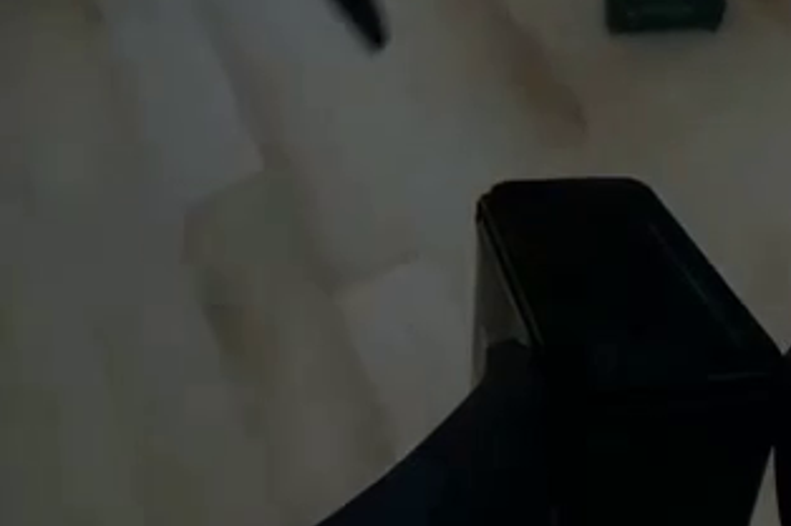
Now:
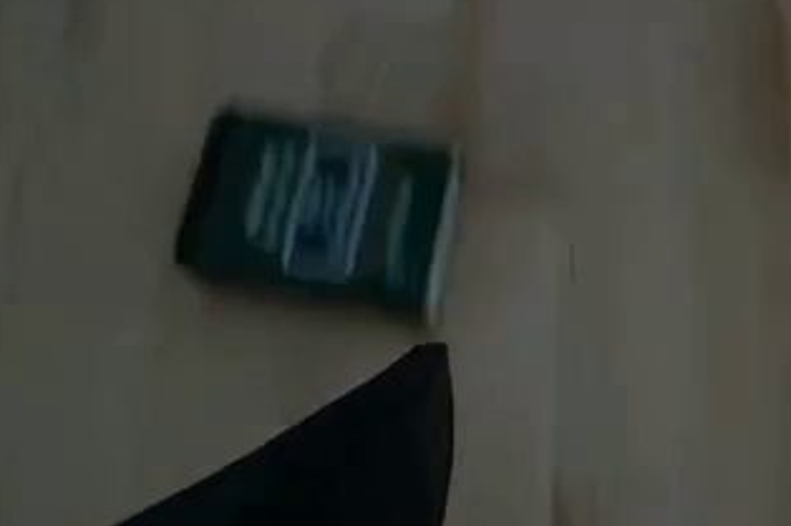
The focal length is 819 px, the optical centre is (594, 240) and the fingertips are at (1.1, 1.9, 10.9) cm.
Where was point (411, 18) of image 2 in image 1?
[232, 186]
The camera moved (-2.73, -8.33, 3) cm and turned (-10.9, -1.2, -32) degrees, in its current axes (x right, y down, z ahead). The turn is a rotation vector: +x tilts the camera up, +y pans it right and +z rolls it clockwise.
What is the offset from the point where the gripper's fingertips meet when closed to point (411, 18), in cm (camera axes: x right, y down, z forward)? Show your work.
Same point in image 1: (232, 186)
Lens distortion: small
Without the rotation = (232, 186) rotated by (10.9, 1.2, 32) degrees = (364, -156)
Parallax in y = -156 - 18 = -174 px
Pixels from centre = -156 - 240 = -396 px
Depth = (focal length × move down - pixels from centre × move ahead) / parallax = (819 × (-8.33) - (-396) × 3) / (-174) = (-6822.27 - (-1188)) / (-174) = -5634.27 / (-174) = 32.4 cm
Right of the camera = (x - centre x) × depth / focal length = (411 - 594) × 32.4 / 819 = -7.2 cm
Down from the camera = (y - centre y) × depth / focal length = (18 - 240) × 32.4 / 819 = -8.8 cm
From the fingertips = (right, down, depth) - fingertips = (-7.2, -8.8, 32.4) - (1.1, 1.9, 10.9) = (-8.3, -10.7, 21.5) cm
Between the fingers? no
